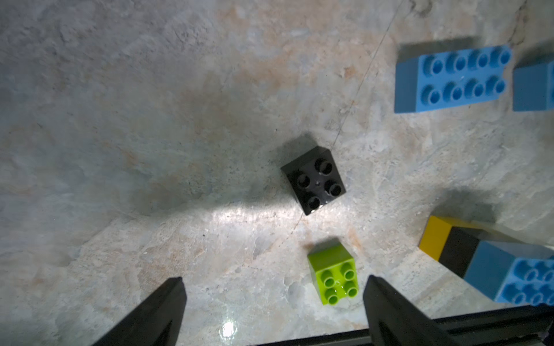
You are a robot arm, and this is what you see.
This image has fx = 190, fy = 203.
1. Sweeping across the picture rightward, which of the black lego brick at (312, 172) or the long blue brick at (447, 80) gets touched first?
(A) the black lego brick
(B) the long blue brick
(A)
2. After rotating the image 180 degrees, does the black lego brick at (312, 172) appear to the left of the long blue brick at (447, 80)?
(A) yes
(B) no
(B)
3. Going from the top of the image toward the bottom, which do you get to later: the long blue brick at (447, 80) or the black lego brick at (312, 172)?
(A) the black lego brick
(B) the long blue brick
(A)
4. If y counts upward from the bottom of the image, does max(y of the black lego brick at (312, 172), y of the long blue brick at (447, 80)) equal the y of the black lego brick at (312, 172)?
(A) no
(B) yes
(A)
